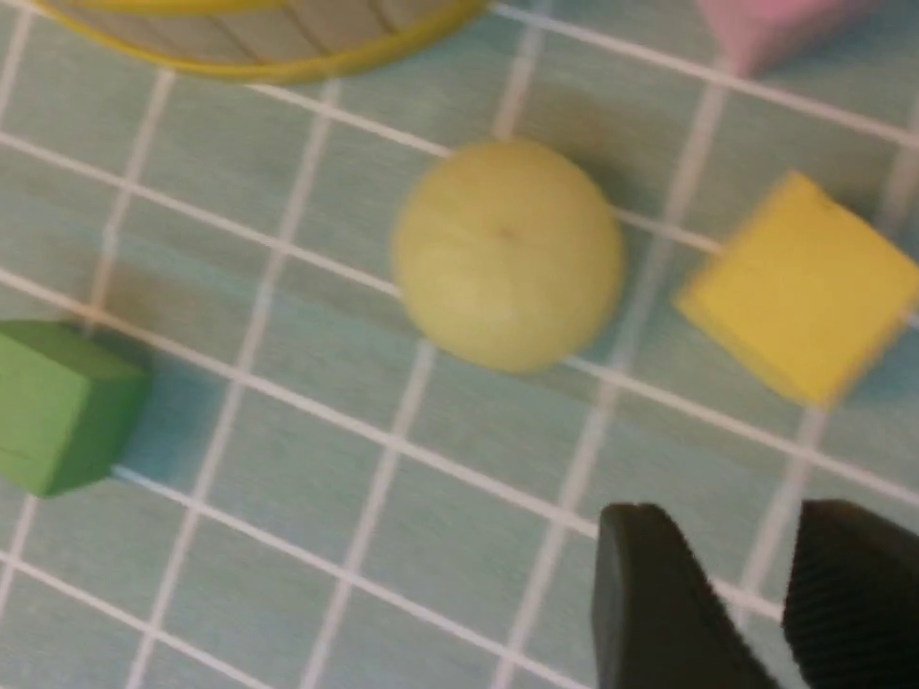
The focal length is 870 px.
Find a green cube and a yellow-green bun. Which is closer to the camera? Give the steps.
Green cube: at (39, 403), depth ~ 22.8 cm
Yellow-green bun: at (509, 253), depth ~ 20.0 cm
Compare the depths: 20.0 < 22.8
Closer to the camera: yellow-green bun
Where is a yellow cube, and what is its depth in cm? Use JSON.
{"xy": [804, 287], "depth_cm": 18.9}
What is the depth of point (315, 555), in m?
0.25
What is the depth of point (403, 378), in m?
0.25
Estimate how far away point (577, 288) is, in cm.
20.4
